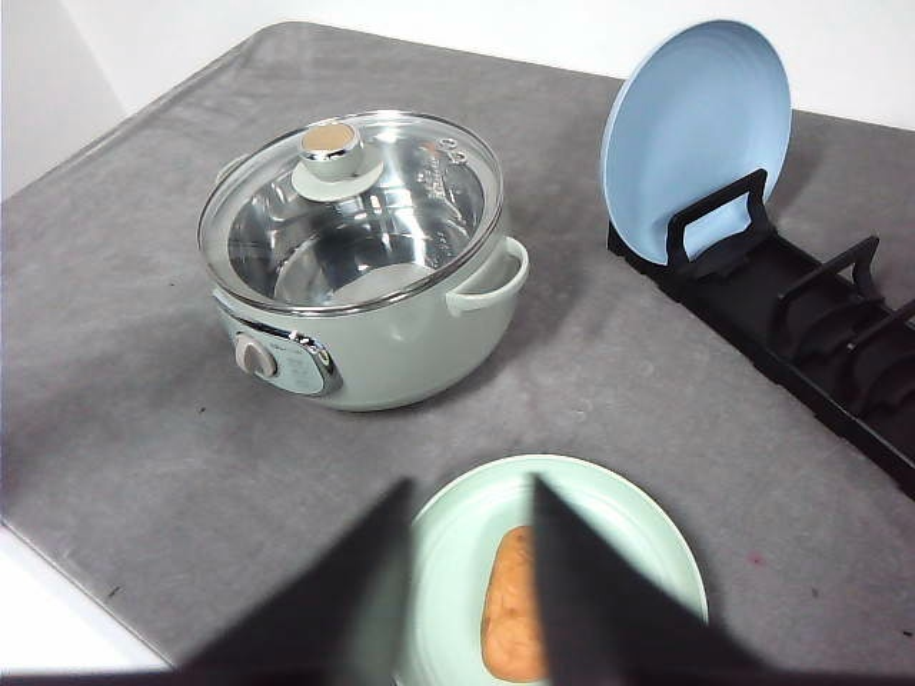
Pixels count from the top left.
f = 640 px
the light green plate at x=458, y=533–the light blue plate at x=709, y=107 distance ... 41.4cm
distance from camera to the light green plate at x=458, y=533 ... 45.4cm
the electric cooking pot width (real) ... 22.2cm
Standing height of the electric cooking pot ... 19.0cm
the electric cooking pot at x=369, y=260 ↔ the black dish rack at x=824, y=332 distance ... 39.8cm
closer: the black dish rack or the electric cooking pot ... The black dish rack
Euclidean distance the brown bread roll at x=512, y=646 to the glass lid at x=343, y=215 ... 39.1cm
